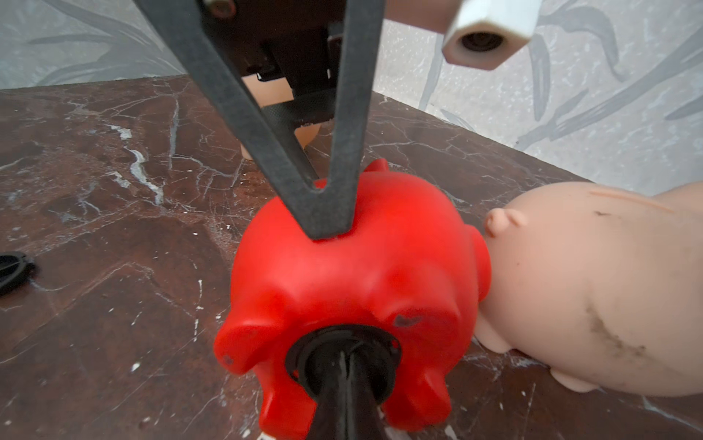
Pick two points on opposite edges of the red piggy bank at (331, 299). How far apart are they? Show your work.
Actual size ≈ 9.2 cm
Edges: (232, 268), (469, 343)
Size in pixels = √((469 - 232)² + (343 - 268)²) = 249 px
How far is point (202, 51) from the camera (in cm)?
6.3
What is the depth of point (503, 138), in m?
0.452
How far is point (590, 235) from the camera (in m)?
0.115
